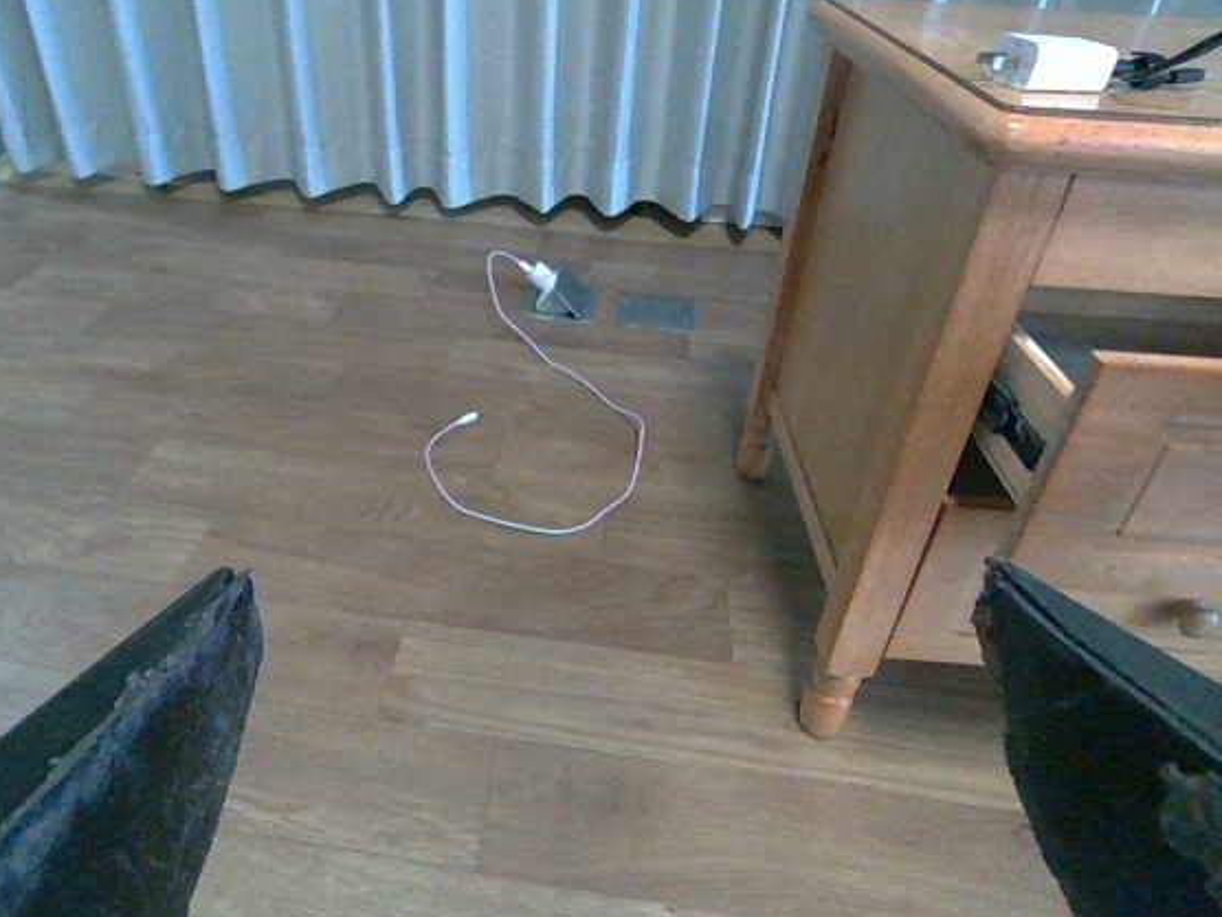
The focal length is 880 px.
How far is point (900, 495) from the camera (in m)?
0.56
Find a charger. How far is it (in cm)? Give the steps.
Pixel: (1045, 60)
Endpoints: (1051, 90), (1054, 33)
Span in the image = √((1054 − 1051)² + (90 − 33)²) = 57 px
Actual span ≈ 2.9 cm
Depth = focal length × actual span / span in the image = 880 × 2.9 / 57 = 44.8 cm
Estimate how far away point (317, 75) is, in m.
1.61
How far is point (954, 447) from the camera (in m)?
0.54
